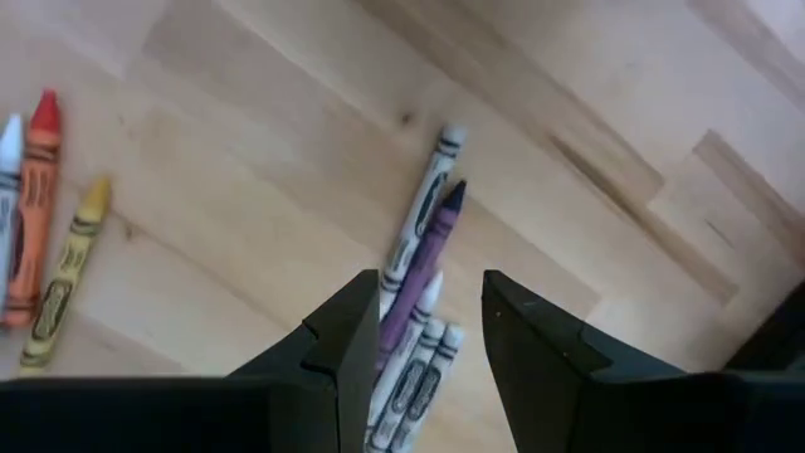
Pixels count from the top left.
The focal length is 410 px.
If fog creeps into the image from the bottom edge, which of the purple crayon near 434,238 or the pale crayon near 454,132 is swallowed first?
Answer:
the purple crayon
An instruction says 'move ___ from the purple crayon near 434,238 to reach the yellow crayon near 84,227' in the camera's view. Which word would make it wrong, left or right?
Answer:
right
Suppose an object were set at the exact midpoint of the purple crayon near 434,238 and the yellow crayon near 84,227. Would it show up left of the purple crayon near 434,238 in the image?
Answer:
yes
